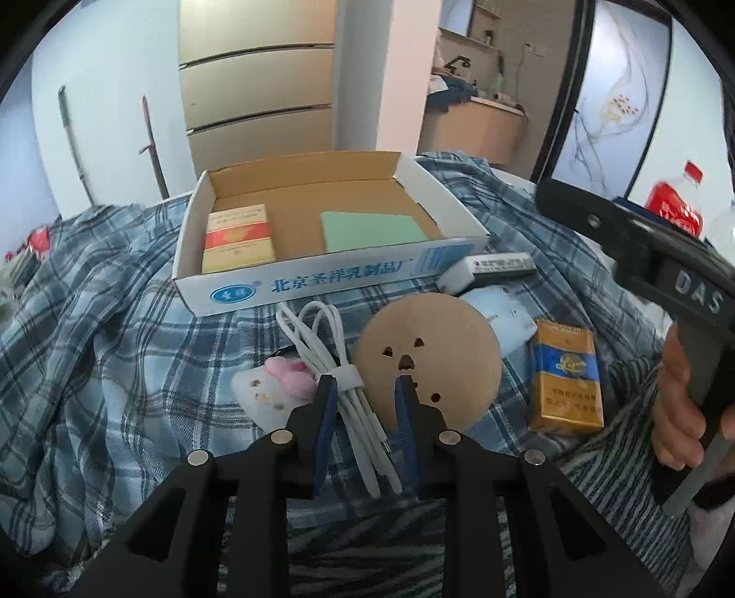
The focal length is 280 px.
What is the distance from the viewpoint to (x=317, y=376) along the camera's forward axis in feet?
0.460

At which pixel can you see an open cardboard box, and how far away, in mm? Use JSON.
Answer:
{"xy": [321, 272], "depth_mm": 185}

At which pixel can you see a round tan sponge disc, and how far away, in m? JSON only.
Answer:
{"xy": [429, 361], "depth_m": 0.144}

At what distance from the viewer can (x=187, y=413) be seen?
0.415 feet

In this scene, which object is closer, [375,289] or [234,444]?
[234,444]

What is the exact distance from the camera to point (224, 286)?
6.46 inches

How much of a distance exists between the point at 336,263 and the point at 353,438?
110 mm

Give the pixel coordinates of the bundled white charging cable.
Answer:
(342, 368)

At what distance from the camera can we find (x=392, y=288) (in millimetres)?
218

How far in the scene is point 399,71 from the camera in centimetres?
86.7

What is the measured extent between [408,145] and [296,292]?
130.0 cm

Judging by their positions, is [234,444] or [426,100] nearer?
[234,444]

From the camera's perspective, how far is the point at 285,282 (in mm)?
181

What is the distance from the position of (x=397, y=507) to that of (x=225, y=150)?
41.53 inches

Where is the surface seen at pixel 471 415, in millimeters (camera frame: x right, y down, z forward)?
(53, 53, 130)

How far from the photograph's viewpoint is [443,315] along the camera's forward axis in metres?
0.149

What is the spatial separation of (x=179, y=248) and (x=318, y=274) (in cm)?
10.4

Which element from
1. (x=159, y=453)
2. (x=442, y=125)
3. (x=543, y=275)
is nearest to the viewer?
(x=159, y=453)

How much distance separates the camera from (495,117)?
120.4 cm

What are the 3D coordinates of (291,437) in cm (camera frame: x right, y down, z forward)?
(-2.3, 3.8, 7.7)
